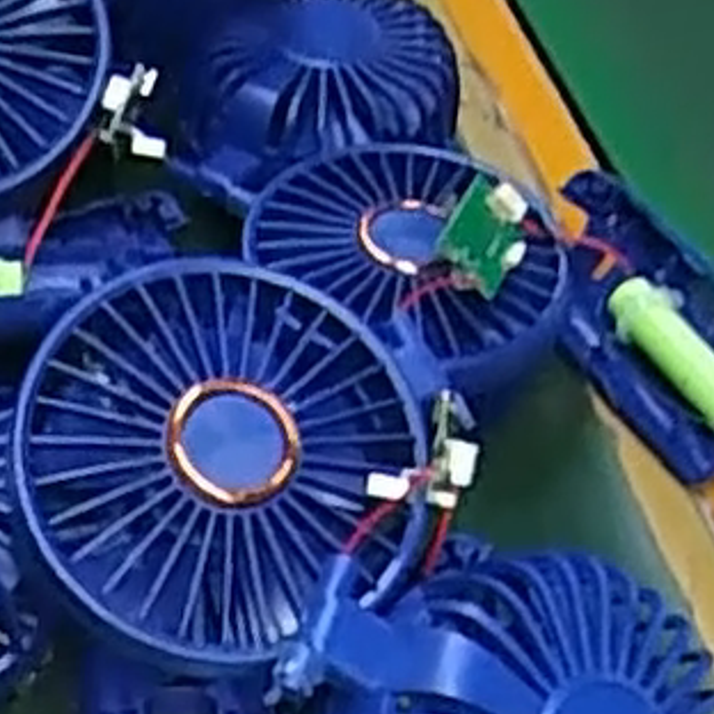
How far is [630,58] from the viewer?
0.723 metres

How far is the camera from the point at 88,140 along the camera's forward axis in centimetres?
39.6

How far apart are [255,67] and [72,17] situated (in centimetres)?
7.0

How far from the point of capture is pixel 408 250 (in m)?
0.400

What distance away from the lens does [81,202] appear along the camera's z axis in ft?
1.432

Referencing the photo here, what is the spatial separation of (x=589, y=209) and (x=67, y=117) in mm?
152

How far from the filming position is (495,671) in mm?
289

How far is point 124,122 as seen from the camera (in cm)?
40.5

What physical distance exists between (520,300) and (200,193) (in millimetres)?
103

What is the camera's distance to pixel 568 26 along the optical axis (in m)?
0.723

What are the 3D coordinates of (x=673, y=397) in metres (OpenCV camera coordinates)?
(0.086, 0.011, 0.415)

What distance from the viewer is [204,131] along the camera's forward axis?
0.448m

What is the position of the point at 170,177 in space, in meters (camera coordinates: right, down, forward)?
(-0.054, -0.052, 0.435)

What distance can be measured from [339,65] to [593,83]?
311 mm

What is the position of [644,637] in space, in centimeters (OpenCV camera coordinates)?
(5.9, 5.8, 31.4)

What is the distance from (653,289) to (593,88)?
33.4 cm

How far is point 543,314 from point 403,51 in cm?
11.4

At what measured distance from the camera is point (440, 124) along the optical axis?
0.471 m
